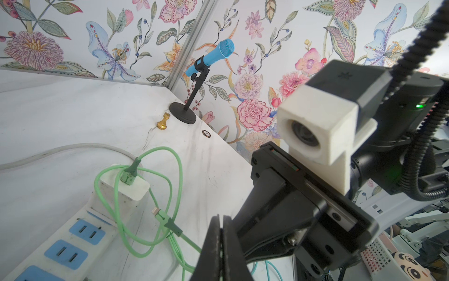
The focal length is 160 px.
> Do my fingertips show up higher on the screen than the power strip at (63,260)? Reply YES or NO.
YES.
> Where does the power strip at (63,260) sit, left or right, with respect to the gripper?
Left, as far as I can tell.
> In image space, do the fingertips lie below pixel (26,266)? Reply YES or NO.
NO.
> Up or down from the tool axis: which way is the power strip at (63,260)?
Move the gripper down.
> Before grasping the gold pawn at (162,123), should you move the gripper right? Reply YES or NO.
NO
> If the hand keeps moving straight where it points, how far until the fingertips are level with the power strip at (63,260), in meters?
Roughly 0.025m ahead of the tips.
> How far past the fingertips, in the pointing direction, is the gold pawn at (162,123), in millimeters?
I'd say 369mm.
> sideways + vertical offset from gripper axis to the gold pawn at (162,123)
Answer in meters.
Move the gripper 0.175m left and 0.088m down.
